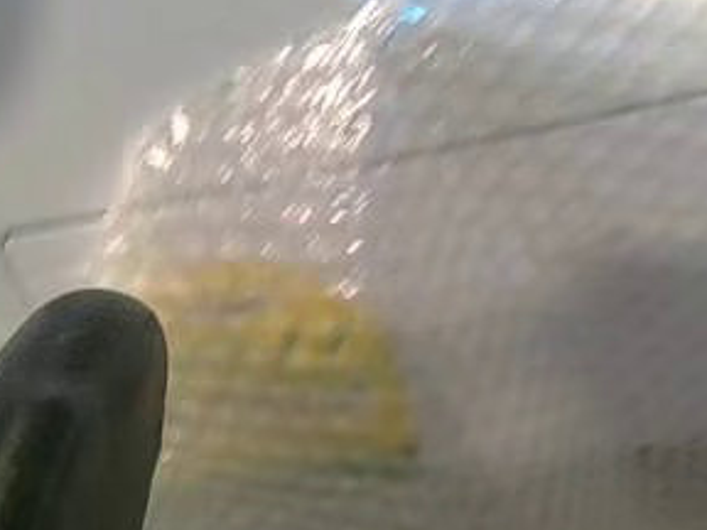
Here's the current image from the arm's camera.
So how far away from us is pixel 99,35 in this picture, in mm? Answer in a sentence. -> Along the camera's viewing axis, pixel 99,35 is 233 mm out.
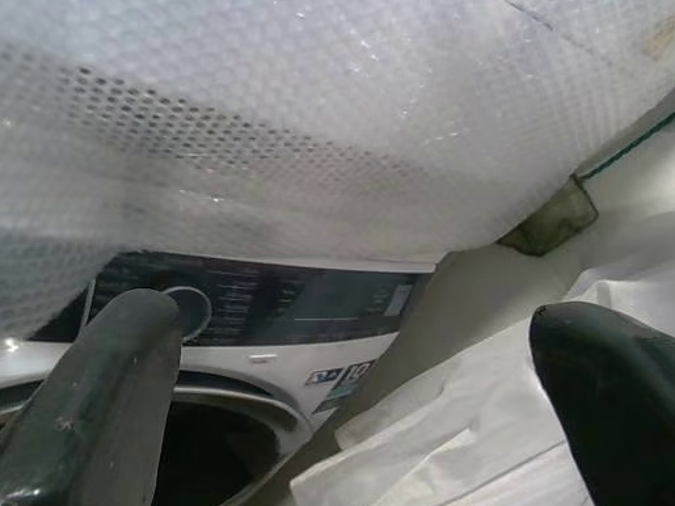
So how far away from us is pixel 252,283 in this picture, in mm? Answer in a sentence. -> Along the camera's viewing axis, pixel 252,283 is 423 mm out.
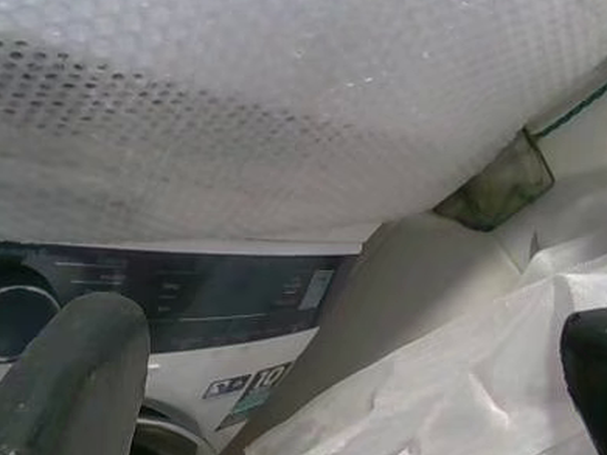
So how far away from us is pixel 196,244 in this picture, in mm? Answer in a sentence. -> Along the camera's viewing axis, pixel 196,244 is 409 mm out.
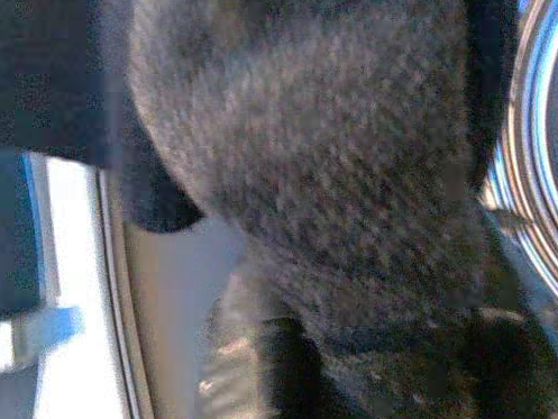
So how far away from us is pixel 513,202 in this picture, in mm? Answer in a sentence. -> Along the camera's viewing axis, pixel 513,202 is 526 mm out.
